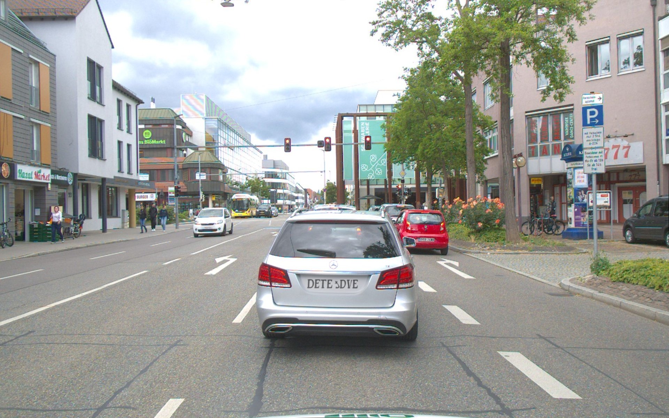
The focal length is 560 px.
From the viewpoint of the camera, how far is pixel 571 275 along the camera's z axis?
42.4ft

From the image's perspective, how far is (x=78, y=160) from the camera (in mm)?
31105

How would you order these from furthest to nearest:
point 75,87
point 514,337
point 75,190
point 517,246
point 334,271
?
point 75,190
point 75,87
point 517,246
point 514,337
point 334,271

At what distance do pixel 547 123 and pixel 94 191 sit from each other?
102 feet

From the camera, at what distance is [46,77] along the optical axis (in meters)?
27.3

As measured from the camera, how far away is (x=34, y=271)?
14141 mm

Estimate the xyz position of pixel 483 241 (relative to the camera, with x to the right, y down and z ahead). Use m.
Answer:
(5.44, 1.29, 21.29)

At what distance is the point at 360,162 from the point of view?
73209mm

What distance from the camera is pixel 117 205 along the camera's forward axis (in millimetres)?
44281

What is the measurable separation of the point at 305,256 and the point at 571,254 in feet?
47.6

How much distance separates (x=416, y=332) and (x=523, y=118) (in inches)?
1354

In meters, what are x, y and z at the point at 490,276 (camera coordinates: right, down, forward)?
(3.49, 1.56, 13.01)

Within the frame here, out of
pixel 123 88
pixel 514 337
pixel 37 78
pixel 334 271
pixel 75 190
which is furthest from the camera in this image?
pixel 123 88

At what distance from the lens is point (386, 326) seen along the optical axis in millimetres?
5575

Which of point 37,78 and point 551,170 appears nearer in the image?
point 37,78

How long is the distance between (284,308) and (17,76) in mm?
24488

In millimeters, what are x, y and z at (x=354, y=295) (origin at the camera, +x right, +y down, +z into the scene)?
(143, 854, 5601)

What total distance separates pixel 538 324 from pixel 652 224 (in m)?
16.6

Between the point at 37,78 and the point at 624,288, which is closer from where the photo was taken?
the point at 624,288

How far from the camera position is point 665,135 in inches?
1225

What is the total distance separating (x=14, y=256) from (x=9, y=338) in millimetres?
14764

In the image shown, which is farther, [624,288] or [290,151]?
[290,151]

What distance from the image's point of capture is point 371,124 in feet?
240
